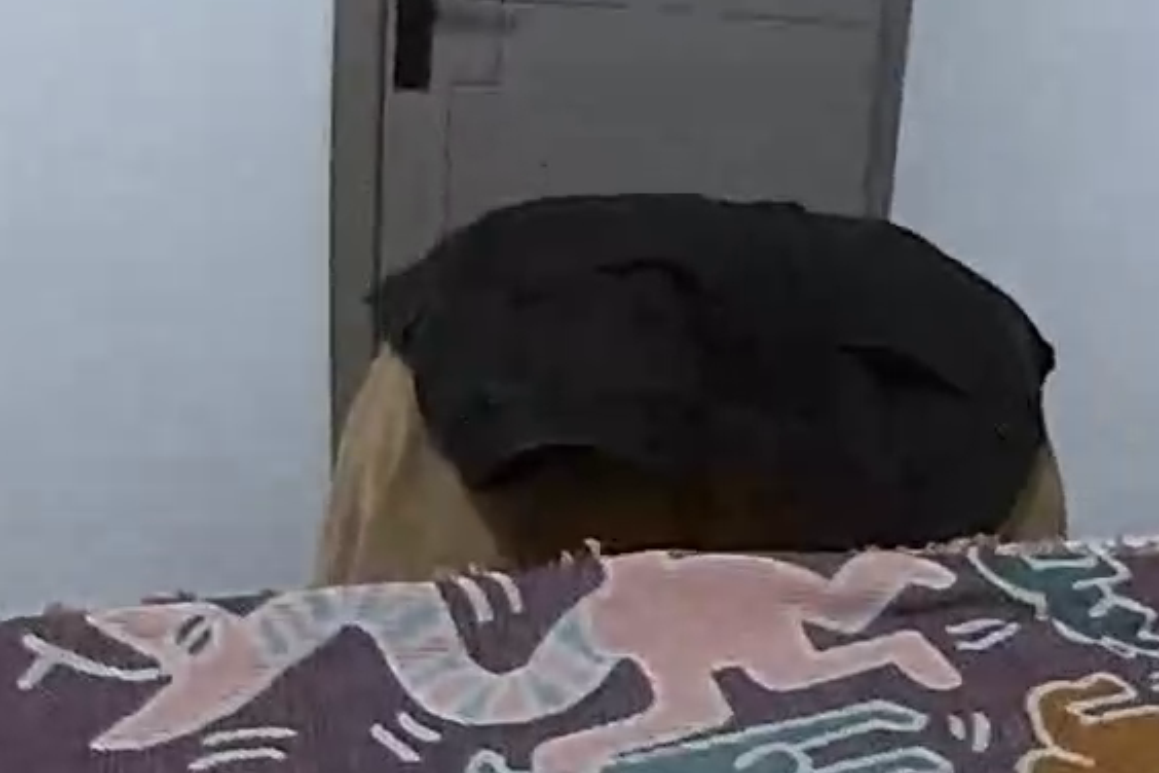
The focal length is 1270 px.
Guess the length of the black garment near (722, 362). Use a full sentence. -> The span of the black garment near (722, 362) along its longest direction is 47.8 cm.
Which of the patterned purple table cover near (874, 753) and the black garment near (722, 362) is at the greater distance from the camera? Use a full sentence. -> Ranking the patterned purple table cover near (874, 753) and the black garment near (722, 362) by depth, the farther comes out as the black garment.
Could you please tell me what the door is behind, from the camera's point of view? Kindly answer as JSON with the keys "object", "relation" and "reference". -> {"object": "door", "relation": "behind", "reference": "black cloth-like item"}
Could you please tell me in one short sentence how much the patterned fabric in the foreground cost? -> I can't tell its price from the photo.
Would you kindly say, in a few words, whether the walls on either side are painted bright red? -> No, they're pale bluish-white.
